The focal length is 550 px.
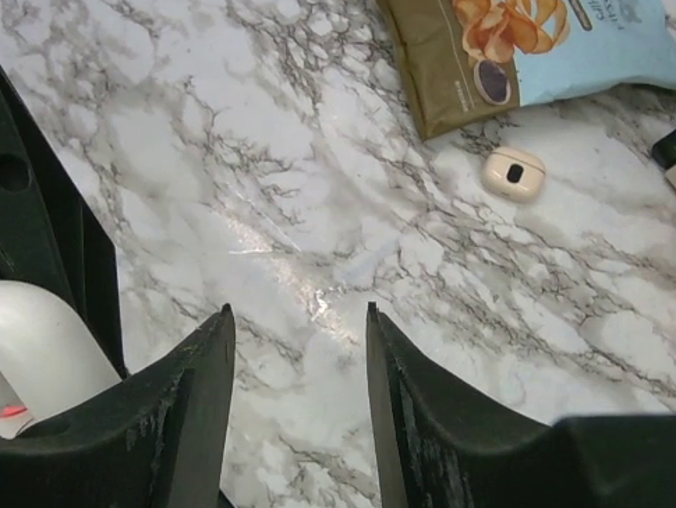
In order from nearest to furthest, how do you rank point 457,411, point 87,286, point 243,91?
point 457,411, point 87,286, point 243,91

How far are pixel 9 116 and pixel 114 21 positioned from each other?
52.1cm

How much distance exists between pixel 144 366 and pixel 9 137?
1.195 feet

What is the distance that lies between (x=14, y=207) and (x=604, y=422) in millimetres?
139

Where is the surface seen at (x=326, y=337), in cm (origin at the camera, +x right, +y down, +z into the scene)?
(-1.0, 7.1, 46.8)

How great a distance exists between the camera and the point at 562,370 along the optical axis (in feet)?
1.507

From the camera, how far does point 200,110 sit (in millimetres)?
539

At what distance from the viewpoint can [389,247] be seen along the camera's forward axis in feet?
1.619

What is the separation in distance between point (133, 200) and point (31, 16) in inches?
10.22

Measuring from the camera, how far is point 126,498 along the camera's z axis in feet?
0.221

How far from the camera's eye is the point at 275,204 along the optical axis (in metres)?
0.507

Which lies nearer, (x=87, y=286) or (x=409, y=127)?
(x=87, y=286)

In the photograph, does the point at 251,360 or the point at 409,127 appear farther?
the point at 409,127

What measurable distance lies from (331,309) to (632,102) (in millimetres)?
360

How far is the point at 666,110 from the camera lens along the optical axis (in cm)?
53.8

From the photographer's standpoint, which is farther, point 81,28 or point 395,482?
point 81,28

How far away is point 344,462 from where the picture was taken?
436mm

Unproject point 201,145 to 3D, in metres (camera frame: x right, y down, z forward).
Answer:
(-0.133, -0.105, 0.526)

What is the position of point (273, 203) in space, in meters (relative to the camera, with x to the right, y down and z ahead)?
(-0.060, -0.047, 0.507)

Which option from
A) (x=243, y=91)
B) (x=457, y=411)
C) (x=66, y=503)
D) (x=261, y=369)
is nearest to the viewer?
(x=66, y=503)

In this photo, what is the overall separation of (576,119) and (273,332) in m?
0.354

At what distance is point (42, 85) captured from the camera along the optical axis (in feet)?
1.801

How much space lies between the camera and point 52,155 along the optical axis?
160 mm
